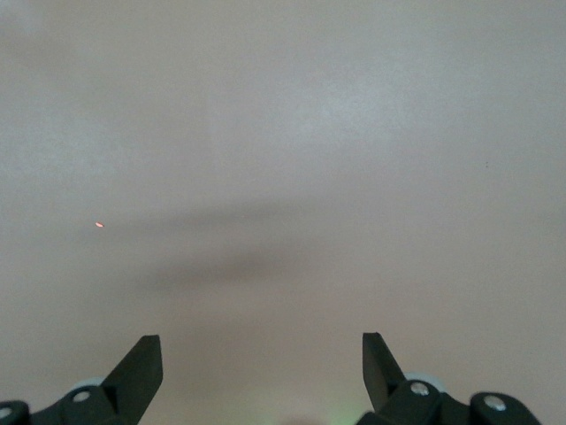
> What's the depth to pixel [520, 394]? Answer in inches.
26.2 inches, roughly.
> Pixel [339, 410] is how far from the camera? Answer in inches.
The depth is 27.0 inches.
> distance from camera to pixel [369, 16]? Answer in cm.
It's roughly 55.4 centimeters from the lens.
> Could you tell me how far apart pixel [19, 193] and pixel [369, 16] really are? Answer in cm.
Best guess: 69.3 centimeters.
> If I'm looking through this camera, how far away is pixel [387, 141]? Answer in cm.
About 58.8 centimeters.
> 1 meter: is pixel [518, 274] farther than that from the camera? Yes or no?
No
